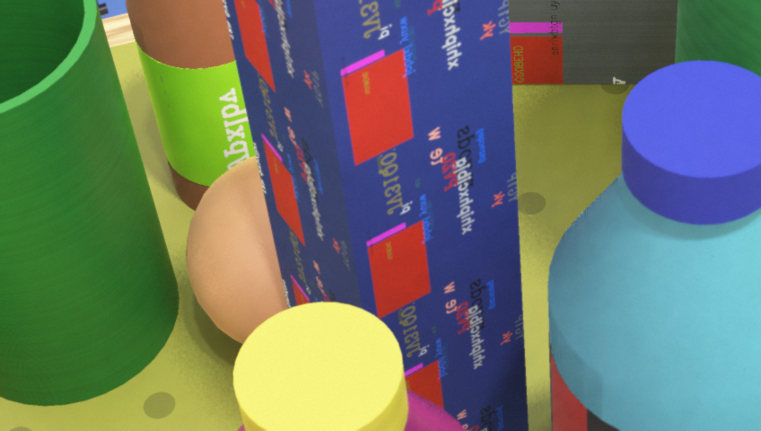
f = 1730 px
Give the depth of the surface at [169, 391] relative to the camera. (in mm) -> 487
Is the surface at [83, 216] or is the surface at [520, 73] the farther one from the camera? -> surface at [520, 73]
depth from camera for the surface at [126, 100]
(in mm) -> 567
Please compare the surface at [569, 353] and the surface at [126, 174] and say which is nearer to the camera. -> surface at [569, 353]
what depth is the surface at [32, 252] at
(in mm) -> 439
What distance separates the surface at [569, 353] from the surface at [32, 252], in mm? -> 156
